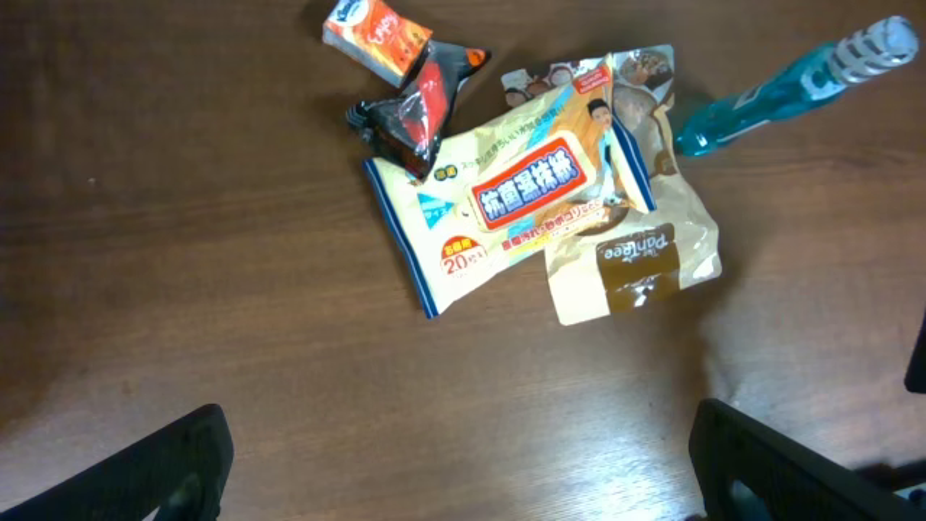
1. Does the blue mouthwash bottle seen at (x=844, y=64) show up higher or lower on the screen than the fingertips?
The blue mouthwash bottle seen at (x=844, y=64) is higher in the photo.
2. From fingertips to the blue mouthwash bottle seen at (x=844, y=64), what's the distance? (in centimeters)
Close to 37.2cm.
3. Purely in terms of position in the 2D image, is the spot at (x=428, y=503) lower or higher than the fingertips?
In the 2D image, the spot at (x=428, y=503) appears lower than the fingertips.
